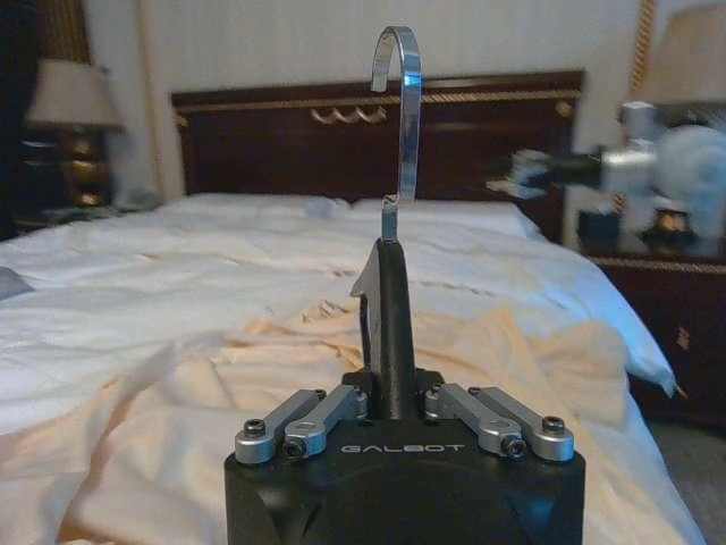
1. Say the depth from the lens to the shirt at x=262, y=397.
It's roughly 0.50 m from the lens.
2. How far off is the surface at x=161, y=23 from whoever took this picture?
About 2.28 m.
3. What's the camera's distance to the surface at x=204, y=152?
It's about 2.34 m away.
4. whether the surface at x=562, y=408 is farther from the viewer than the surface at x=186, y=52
No
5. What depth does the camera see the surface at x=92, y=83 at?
Maybe 2.26 m.
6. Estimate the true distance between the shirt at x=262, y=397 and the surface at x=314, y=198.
Roughly 1.64 m in a straight line.
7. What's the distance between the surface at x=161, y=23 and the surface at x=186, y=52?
0.20 m or so.
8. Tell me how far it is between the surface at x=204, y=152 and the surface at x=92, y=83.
Close to 0.65 m.
